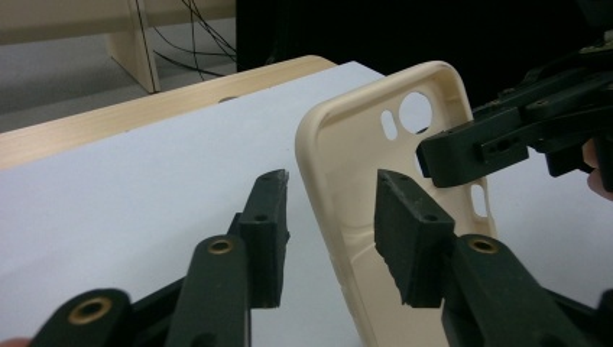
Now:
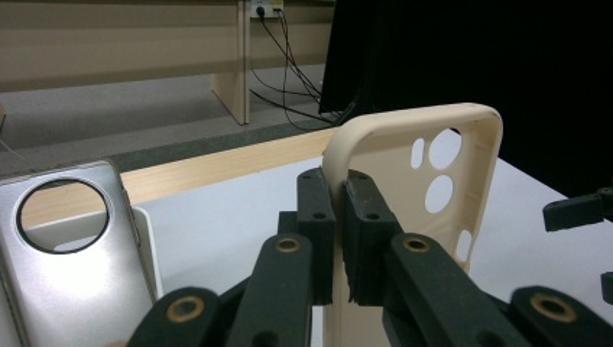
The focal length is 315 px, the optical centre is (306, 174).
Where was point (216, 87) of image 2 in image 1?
[114, 53]
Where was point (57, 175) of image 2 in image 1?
out of view
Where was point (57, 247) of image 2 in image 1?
out of view
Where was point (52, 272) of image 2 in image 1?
out of view
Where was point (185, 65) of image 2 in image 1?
[62, 24]
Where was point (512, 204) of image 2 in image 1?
hidden
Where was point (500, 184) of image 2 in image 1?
[417, 115]
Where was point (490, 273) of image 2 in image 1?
hidden
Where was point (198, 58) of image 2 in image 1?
[78, 14]
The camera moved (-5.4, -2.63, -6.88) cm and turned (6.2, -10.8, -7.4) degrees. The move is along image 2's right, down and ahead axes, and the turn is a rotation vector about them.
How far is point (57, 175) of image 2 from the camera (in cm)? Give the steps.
In image 1: out of view, so can't triangulate
Estimated depth ≈ 21.6 cm
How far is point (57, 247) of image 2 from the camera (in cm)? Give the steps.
In image 1: out of view, so can't triangulate
Estimated depth ≈ 22.3 cm
